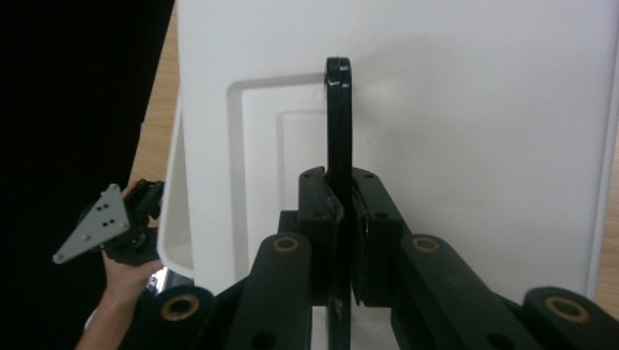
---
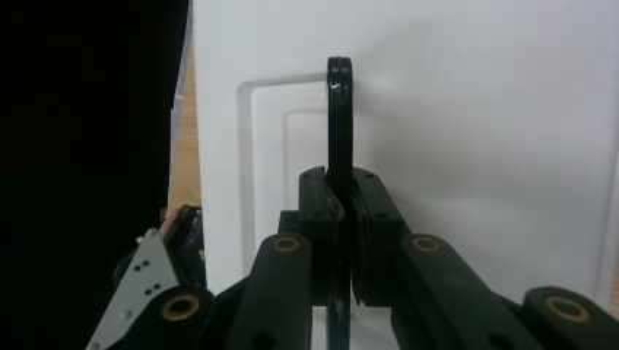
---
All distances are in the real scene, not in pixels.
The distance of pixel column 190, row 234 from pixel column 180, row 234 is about 0.9cm.
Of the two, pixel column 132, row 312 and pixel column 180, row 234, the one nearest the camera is pixel column 132, row 312.
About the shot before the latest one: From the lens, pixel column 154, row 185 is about 40.5cm away.
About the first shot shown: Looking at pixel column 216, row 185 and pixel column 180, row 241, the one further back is pixel column 180, row 241.
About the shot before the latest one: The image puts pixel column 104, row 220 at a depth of 33.0cm.
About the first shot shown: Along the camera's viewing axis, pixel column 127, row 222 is 33.6cm out.
